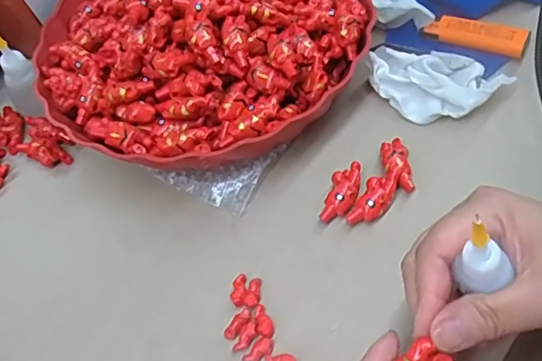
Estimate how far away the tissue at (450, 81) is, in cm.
40.0
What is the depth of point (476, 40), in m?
0.42
